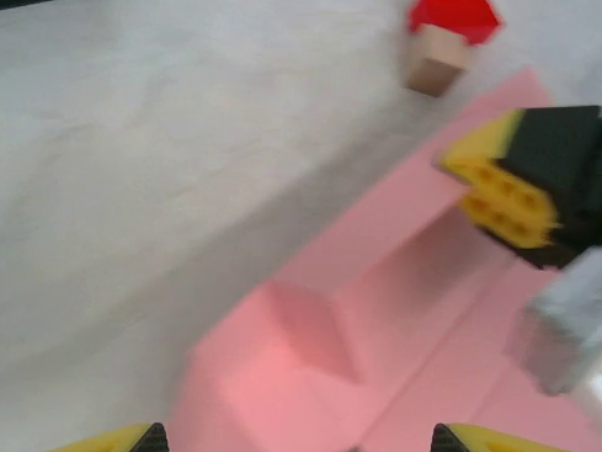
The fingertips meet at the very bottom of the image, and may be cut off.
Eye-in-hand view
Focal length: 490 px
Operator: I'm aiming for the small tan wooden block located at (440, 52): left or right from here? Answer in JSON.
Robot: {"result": "right"}
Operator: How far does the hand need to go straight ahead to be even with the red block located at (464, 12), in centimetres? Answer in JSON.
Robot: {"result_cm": 32.1}
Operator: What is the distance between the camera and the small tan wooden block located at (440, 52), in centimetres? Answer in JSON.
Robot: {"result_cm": 31.1}
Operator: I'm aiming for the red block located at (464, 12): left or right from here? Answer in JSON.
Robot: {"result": "right"}
